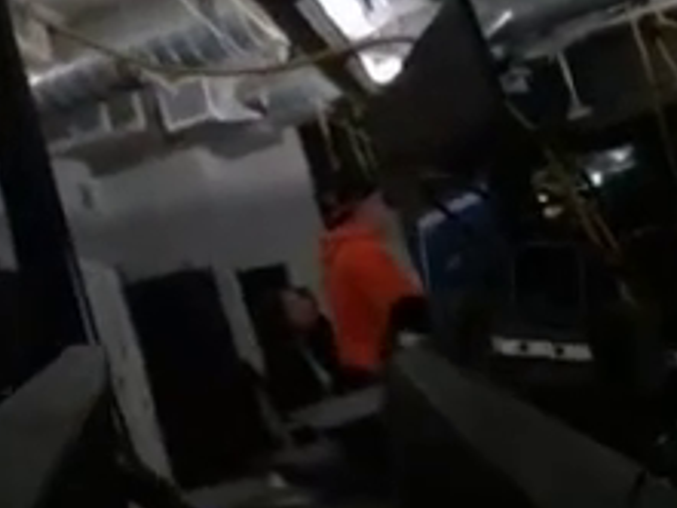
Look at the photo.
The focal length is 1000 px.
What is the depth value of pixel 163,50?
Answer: The camera is separated from pixel 163,50 by 15.4 ft.
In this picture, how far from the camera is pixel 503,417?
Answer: From the lens, pixel 503,417 is about 0.3 ft away.
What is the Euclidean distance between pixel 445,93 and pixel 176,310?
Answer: The vector from pixel 445,93 to pixel 176,310 has a length of 12.6 ft.
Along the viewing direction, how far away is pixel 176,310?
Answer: The camera depth at pixel 176,310 is 16.8 ft.
